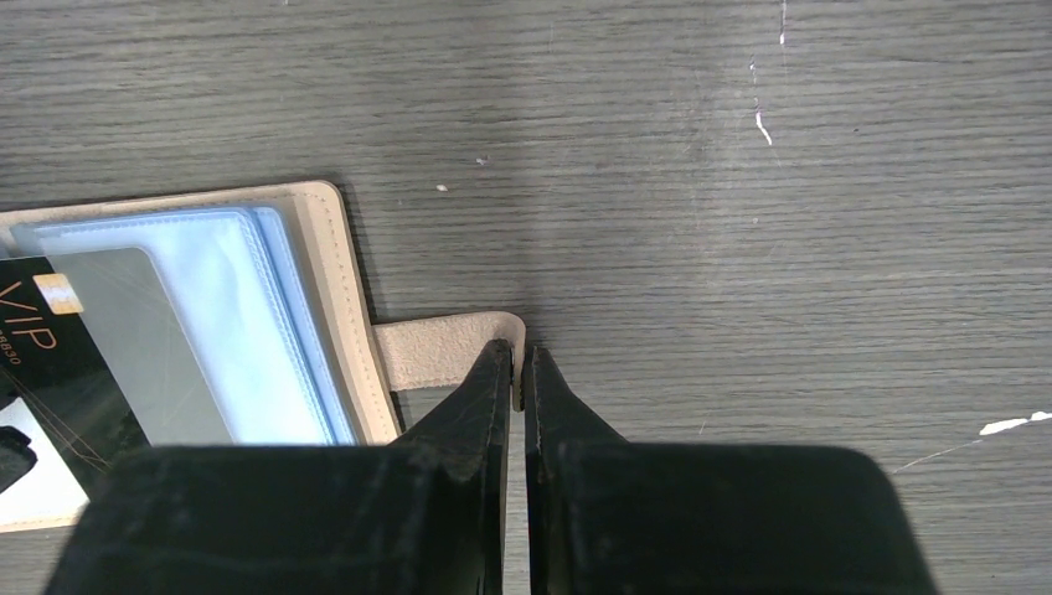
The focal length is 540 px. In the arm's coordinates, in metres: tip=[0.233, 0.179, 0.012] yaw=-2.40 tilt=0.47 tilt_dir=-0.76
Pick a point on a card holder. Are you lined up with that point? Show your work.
Card holder: at (202, 244)
Going straight down, the gripper lands at: (518, 353)
Offset right in the picture ≈ -0.076 m
Offset up in the picture ≈ 0.036 m
Picture right, in the arm's axes = (cos(yaw), sin(yaw)) = (cos(-2.40), sin(-2.40)) = (-0.737, -0.675)
Picture up, in the arm's axes = (-sin(yaw), cos(yaw)) = (0.675, -0.737)
Move = offset right × picture right + offset up × picture up = -0.076 × (-0.737, -0.675) + 0.036 × (0.675, -0.737) = (0.080, 0.025) m
Goal = tip + move = (0.233, 0.179) + (0.080, 0.025) = (0.313, 0.204) m
Length of the move = √(0.080² + 0.025²) = 0.084 m
Lined up (within 0.02 m)? 0.084 ≥ 0.02, so no
